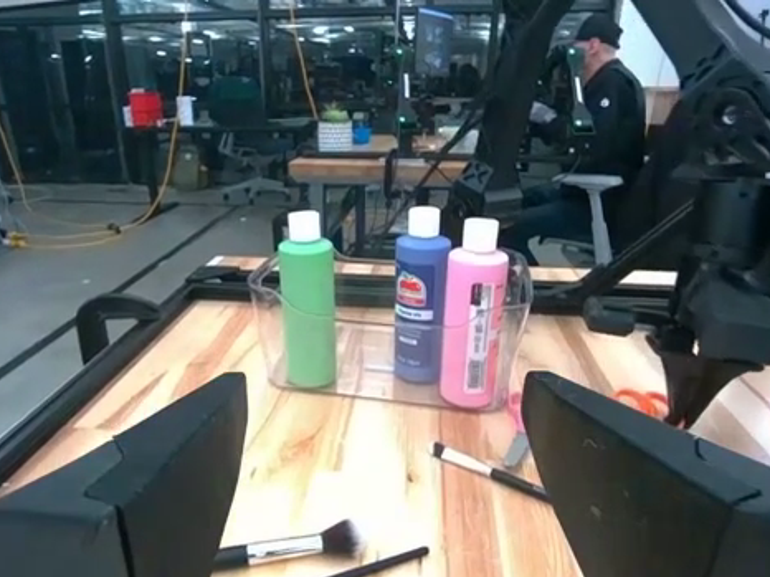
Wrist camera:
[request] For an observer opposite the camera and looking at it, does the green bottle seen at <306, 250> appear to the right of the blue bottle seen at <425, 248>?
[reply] yes
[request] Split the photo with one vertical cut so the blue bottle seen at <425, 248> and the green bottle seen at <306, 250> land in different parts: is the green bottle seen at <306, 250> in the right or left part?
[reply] left
